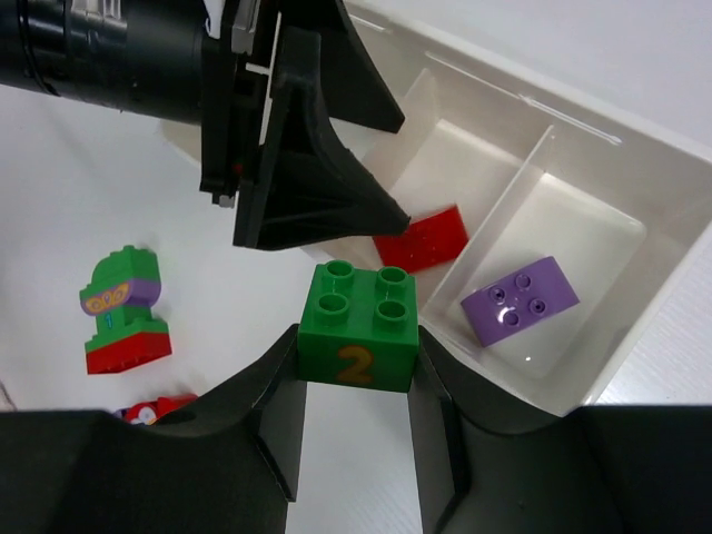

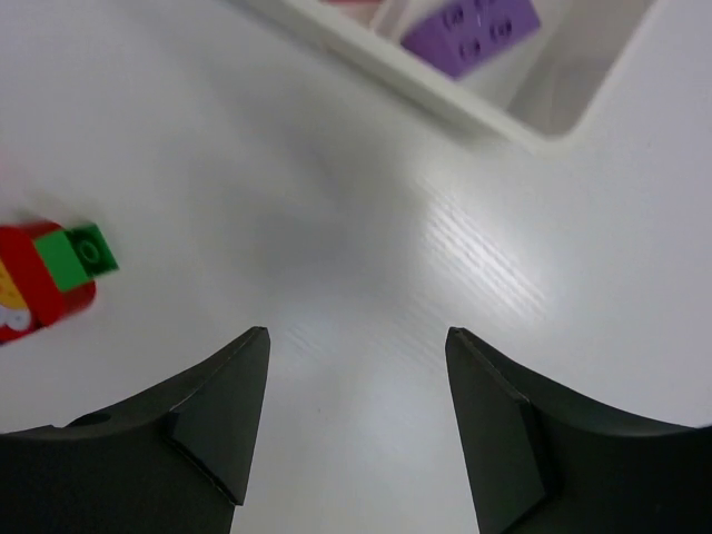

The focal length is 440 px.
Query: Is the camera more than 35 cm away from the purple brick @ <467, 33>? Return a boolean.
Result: false
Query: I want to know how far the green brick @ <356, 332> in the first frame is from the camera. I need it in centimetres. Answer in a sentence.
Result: The scene depth at the green brick @ <356, 332> in the first frame is 11.4 cm.
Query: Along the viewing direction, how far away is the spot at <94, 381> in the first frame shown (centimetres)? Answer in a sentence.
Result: The image puts the spot at <94, 381> in the first frame shown at a depth of 40.6 cm.
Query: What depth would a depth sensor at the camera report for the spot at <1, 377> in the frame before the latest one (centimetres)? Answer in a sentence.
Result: The spot at <1, 377> in the frame before the latest one appears at a camera distance of 44.8 cm.
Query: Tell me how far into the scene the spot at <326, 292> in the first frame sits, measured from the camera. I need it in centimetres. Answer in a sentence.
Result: The spot at <326, 292> in the first frame sits 12.8 cm from the camera.
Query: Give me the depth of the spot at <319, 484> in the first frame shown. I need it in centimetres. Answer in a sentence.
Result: The z-distance from the camera to the spot at <319, 484> in the first frame shown is 31.7 cm.
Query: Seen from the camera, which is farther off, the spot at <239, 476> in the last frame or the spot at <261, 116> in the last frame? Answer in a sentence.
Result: Out of the spot at <239, 476> in the last frame and the spot at <261, 116> in the last frame, the one further from the camera is the spot at <261, 116> in the last frame.
